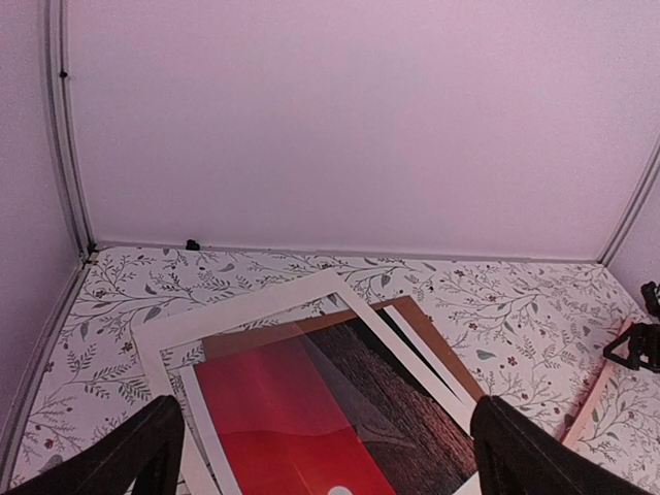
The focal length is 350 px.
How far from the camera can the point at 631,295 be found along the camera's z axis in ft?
2.17

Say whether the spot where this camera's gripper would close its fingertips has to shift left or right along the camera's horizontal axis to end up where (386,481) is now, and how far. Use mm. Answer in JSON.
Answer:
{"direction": "right", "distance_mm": 58}

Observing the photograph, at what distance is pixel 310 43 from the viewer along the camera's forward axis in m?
0.40

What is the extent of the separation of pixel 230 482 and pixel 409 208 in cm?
46.9

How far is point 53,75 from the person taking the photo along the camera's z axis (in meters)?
0.33

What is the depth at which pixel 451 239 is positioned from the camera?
0.62 metres

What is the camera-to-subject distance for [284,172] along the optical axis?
50.2cm

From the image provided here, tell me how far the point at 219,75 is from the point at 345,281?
34.4 cm

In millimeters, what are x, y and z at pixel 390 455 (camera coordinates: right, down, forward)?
(65, 216, 309)

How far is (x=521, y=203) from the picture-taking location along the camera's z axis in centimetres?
59.6

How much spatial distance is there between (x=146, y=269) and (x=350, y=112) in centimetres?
37.0

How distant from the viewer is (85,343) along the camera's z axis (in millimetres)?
348

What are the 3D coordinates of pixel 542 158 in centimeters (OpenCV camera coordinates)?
(39.3, -15.3, 54.4)

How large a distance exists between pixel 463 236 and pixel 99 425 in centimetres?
63.0

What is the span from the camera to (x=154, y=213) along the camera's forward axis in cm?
50.9

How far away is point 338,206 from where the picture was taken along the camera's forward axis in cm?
54.7

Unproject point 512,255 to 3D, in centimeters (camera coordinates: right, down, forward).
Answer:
(39.1, 2.7, 67.2)

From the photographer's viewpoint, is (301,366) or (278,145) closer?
(301,366)

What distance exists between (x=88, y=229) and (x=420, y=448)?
22.85 inches

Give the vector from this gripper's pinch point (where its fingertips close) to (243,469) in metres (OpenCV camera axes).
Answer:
(-0.078, 0.161, 0.183)

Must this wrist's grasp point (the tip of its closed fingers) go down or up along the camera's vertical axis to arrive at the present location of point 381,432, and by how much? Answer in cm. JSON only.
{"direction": "down", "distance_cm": 14.8}

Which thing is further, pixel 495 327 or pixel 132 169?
pixel 495 327

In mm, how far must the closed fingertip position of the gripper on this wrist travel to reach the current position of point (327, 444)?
265

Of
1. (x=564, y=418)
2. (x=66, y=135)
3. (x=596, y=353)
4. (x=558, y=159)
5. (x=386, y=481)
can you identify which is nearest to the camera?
(x=386, y=481)

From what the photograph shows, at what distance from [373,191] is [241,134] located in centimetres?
21.8

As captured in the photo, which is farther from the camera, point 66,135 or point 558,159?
point 558,159

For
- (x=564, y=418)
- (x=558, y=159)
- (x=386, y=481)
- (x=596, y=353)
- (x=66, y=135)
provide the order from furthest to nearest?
(x=558, y=159), (x=596, y=353), (x=66, y=135), (x=564, y=418), (x=386, y=481)
